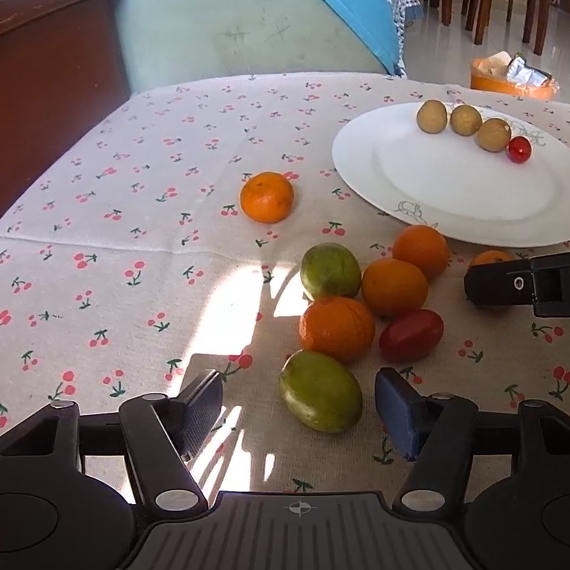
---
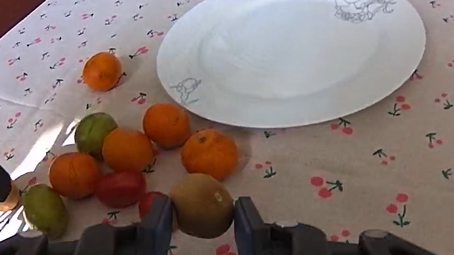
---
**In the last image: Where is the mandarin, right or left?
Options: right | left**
left

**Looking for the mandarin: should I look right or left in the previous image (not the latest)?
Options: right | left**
right

